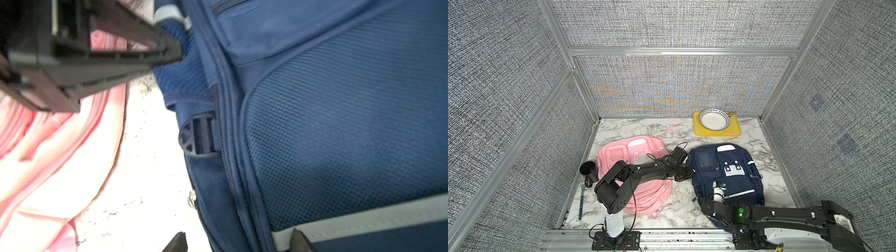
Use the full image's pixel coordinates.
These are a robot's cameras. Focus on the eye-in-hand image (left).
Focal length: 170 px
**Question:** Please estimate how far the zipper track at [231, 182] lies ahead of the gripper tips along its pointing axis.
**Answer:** 36 mm

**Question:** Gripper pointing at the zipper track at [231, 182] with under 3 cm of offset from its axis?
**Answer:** yep

